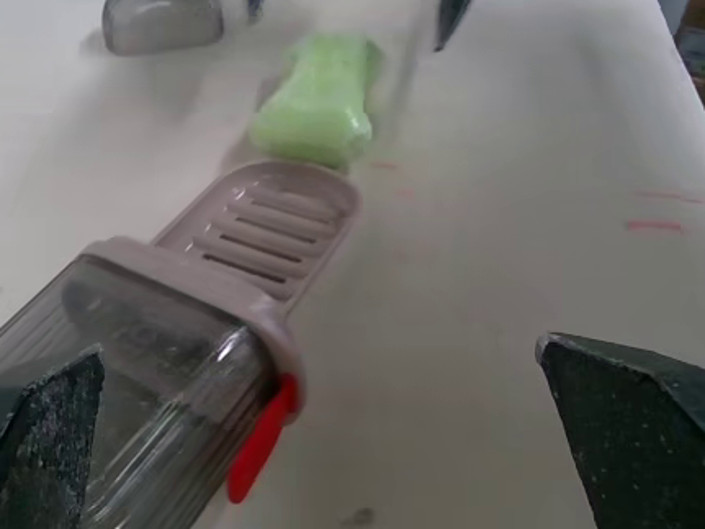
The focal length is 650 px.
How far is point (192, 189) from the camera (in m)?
0.256
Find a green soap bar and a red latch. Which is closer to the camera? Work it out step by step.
Green soap bar: at (314, 120), depth ~ 25.2 cm
Red latch: at (252, 459), depth ~ 15.6 cm
Compare the depths: 15.6 < 25.2
Closer to the camera: red latch
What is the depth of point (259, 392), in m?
0.153
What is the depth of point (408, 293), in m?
0.207
